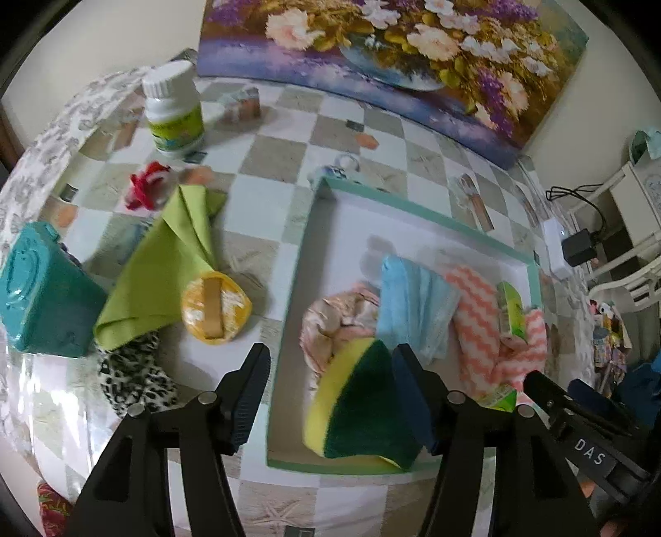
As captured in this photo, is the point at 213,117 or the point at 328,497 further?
the point at 213,117

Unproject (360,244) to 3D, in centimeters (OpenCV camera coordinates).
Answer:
(2.8, -3.5, 22.4)

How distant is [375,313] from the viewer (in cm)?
18.6

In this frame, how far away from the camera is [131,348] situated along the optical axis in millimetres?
131

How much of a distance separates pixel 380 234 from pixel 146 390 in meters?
0.229

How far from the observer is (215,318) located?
0.530ft

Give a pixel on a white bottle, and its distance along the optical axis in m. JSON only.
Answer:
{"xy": [173, 111], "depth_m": 0.158}

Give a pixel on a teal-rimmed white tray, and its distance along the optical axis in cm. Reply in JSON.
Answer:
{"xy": [422, 215], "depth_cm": 23.1}

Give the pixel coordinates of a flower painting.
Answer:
[393,54]

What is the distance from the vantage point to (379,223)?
0.236 metres

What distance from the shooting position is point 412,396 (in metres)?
0.086

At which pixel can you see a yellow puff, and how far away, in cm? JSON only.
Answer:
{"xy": [214, 305], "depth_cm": 16.3}

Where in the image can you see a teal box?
(41, 298)

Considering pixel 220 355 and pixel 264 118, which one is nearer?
pixel 220 355

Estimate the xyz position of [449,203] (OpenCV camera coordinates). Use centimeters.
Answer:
(14.8, -9.9, 27.7)

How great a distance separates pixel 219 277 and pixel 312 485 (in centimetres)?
17.3

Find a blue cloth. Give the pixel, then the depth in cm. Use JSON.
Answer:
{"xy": [413, 301], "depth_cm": 18.5}

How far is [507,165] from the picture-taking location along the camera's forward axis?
1.167 feet

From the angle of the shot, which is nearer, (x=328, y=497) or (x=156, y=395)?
(x=156, y=395)

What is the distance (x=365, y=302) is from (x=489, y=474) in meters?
0.250

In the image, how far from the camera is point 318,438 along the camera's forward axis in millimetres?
122

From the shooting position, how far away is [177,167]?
0.211 metres

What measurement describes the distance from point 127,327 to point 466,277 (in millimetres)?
287
